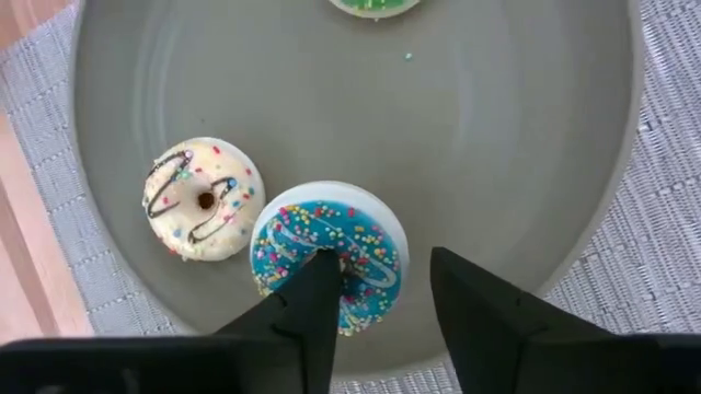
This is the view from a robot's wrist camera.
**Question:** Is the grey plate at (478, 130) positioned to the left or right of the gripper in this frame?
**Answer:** right

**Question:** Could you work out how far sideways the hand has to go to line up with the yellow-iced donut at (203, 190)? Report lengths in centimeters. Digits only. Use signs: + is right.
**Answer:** -6.9

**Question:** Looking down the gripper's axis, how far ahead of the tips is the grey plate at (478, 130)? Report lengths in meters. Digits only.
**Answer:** 0.031

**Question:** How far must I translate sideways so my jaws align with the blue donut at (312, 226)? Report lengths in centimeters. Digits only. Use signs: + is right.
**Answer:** -2.1

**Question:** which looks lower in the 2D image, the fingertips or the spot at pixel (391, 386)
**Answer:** The spot at pixel (391, 386).

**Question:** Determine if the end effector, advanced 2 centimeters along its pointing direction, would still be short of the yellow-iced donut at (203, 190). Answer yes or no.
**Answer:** Yes.

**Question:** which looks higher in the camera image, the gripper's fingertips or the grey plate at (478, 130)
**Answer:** The grey plate at (478, 130).

